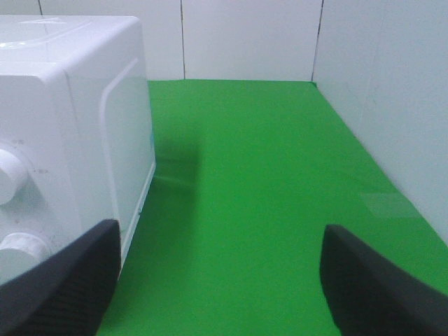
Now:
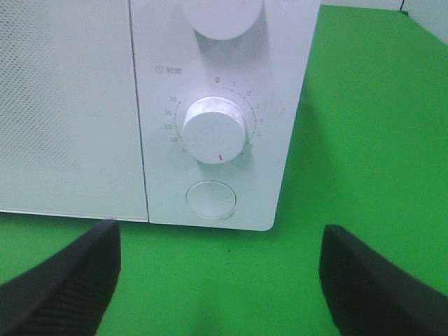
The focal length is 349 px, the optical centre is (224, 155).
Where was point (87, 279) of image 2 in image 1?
on the gripper
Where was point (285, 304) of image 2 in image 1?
out of view
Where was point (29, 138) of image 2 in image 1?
out of view
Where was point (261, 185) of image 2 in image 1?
hidden
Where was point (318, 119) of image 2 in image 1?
[196, 201]
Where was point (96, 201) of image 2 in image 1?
out of view
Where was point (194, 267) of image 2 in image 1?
out of view
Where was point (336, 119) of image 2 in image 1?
[212, 200]
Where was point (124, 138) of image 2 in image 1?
out of view
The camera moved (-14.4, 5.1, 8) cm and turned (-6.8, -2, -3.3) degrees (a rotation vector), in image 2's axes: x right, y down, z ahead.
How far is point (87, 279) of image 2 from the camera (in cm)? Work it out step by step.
In image 1: it moves with the camera, so can't triangulate
Depth by eye ~ 9.1 cm
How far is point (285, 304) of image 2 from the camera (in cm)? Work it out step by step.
In image 1: out of view, so can't triangulate
Depth by eye ~ 23.3 cm
